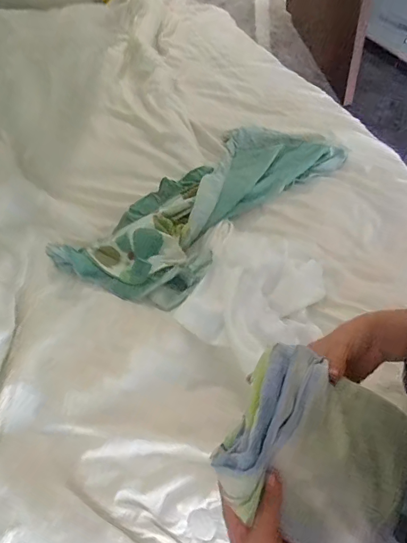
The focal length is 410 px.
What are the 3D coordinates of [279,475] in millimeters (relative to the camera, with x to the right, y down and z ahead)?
(63, 169, 333)

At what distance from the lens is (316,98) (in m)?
1.118

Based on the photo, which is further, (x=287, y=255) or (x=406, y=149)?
(x=406, y=149)

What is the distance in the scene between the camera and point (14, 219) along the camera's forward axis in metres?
0.937

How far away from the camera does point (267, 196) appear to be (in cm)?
98.4

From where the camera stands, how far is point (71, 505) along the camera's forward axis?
1.980 ft

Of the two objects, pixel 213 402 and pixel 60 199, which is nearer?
pixel 213 402

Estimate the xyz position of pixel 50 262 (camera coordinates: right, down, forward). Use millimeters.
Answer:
(-338, -20, 903)

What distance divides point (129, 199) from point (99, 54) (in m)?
0.522

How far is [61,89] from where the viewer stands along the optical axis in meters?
1.160

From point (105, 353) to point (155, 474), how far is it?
23.9cm

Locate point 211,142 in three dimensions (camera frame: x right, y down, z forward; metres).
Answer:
(0.021, -0.335, 1.069)

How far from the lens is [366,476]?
372 millimetres

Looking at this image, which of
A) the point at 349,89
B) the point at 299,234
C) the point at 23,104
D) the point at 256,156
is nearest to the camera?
the point at 299,234

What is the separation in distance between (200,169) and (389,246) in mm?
477

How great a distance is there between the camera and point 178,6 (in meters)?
1.341

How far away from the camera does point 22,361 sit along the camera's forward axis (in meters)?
0.742

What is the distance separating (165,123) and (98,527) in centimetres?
91.2

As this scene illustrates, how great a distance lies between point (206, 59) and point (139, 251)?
2.276ft

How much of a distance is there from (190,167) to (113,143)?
9.74 inches

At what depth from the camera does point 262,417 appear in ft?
1.067

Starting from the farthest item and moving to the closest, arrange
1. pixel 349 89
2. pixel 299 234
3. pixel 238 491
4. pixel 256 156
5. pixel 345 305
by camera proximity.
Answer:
pixel 349 89 > pixel 256 156 > pixel 299 234 > pixel 345 305 > pixel 238 491

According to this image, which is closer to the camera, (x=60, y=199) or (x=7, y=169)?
(x=60, y=199)
